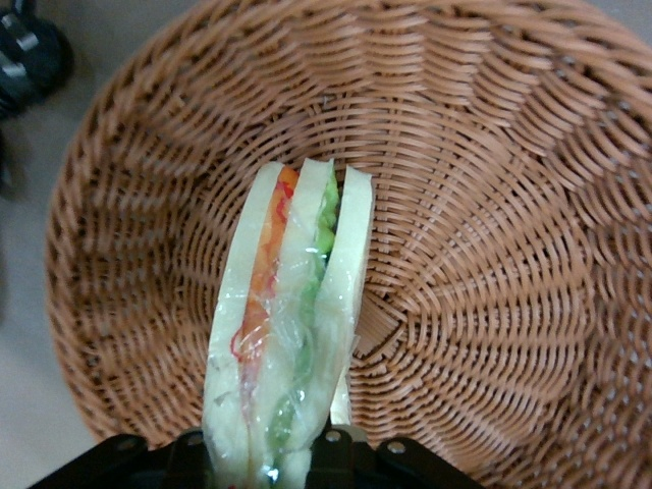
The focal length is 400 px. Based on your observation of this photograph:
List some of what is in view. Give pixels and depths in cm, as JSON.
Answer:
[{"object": "sandwich", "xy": [290, 326], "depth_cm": 12.5}, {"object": "basket floor", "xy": [489, 256], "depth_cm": 18.6}]

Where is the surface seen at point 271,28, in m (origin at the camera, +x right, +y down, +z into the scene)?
(-0.022, -0.086, 0.152)

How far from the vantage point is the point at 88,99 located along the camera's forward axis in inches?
8.28

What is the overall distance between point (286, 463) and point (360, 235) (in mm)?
78

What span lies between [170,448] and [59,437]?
0.788 feet

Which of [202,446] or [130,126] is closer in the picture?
[202,446]

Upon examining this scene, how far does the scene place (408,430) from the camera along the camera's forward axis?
21.6cm

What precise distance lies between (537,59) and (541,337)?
0.411ft

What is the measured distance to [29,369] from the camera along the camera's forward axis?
0.269m

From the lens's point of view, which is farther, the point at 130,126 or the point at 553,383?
the point at 553,383

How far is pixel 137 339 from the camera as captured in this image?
20.8 centimetres

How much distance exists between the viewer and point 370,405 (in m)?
0.216

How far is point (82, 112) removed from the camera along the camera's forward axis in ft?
0.698

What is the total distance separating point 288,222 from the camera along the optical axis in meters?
0.142

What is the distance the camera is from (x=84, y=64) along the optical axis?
205mm

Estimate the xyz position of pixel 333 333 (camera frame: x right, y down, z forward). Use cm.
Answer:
(0.2, 2.7, 12.9)

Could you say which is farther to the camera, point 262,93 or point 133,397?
point 133,397

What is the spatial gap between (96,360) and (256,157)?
12.9 cm
